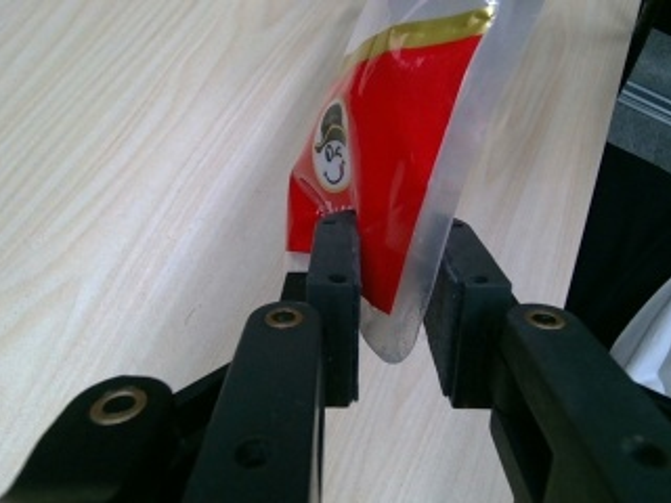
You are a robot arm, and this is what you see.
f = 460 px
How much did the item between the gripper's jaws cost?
The photo doesn't show a price, so I can't tell what it cost.

Checking: how far is point (26, 342) from my camera right now?
21.9 cm.

Would you say the bag located at (388, 158) lies more than 20 cm from where the camera is?
No.

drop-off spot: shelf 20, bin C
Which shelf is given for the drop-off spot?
The drop-off spot is on shelf 20.

Next: point (466, 399) or point (212, 219), which is closer to the camera?
Point (466, 399).

Tell me the distance from the viewpoint to point (569, 45).
33.4 cm.

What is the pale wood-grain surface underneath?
The pale wood-grain surface is under the red packet and the black gripper.

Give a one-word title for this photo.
Grasping

